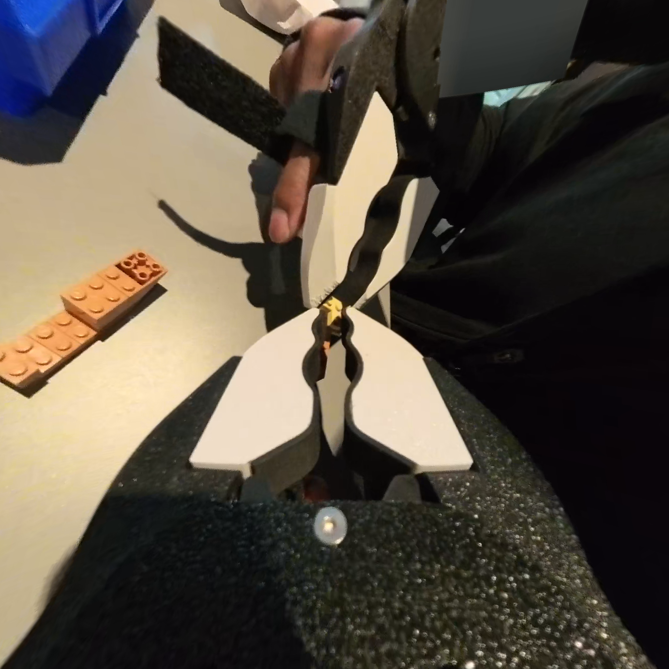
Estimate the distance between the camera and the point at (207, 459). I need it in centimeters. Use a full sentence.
The photo places the point at (207, 459) at a depth of 6.4 cm.
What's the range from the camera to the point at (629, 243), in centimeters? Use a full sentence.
The point at (629, 243) lies at roughly 16.3 cm from the camera.
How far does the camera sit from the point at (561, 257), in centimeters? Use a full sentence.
From the lens, the point at (561, 257) is about 18.8 cm away.
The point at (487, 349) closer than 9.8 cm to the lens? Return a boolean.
false
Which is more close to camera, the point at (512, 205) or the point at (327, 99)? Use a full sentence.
Of the point at (512, 205) and the point at (327, 99), nearest the camera position is the point at (327, 99).
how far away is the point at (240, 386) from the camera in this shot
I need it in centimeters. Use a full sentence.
The z-distance from the camera to the point at (240, 386) is 8.3 cm.
